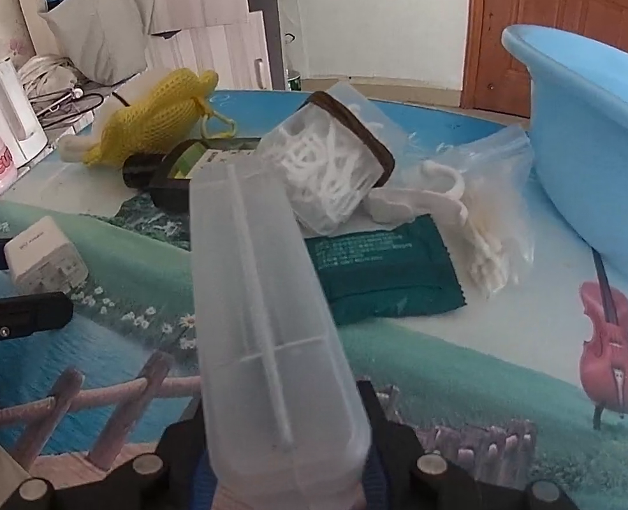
1. For this photo, is the spot at pixel (164, 132) or the spot at pixel (254, 359) closer to the camera? Tell me briefly.
The nearer one is the spot at pixel (254, 359).
2. Camera-to-spot at pixel (277, 345) range? Use m. Tell me briefly.
Estimated at 0.093 meters.
3. what is distance of the spot at pixel (513, 458) to the camera
Use m. Tell me briefly.
Close to 0.110 meters.
